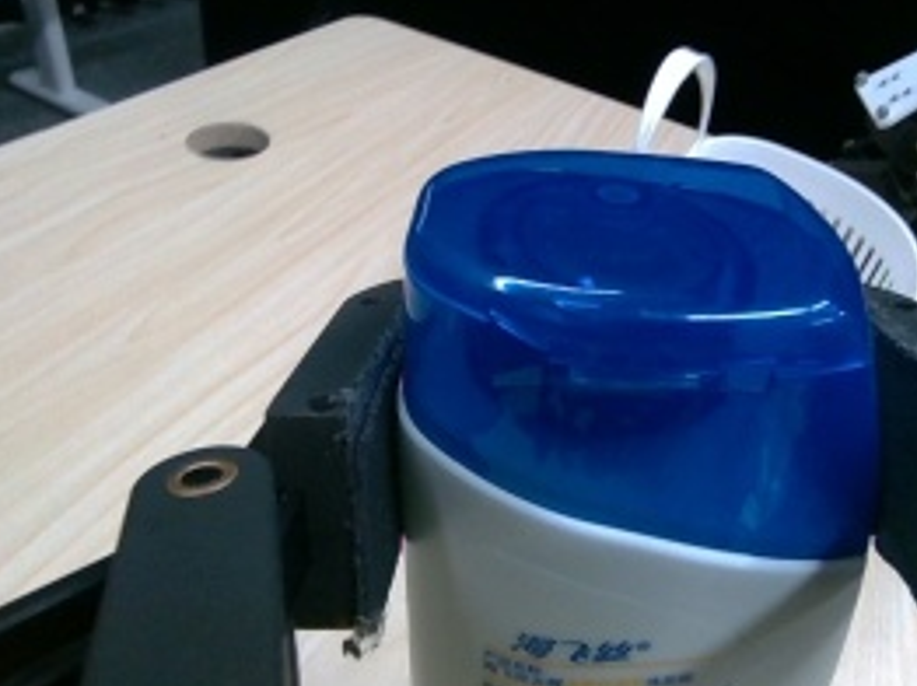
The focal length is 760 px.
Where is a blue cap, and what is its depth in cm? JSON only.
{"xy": [638, 358], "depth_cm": 7.0}
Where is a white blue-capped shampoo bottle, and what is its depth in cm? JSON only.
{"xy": [638, 418], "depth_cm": 7.1}
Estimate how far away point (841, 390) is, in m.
0.075
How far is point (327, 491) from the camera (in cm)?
7.2
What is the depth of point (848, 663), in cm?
27.9
